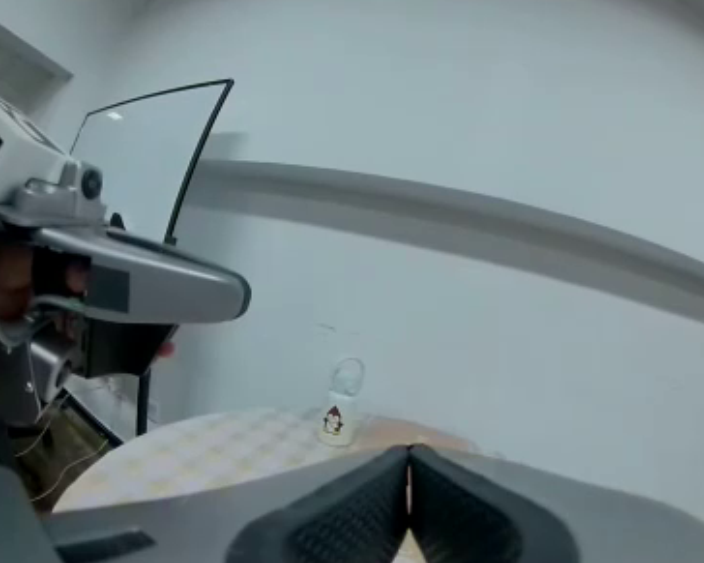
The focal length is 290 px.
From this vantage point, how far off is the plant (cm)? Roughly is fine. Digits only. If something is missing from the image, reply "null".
null
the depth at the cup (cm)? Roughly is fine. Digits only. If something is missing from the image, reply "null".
63
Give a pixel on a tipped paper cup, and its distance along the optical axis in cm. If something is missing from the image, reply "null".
null
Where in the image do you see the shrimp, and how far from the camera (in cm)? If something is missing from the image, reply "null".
null
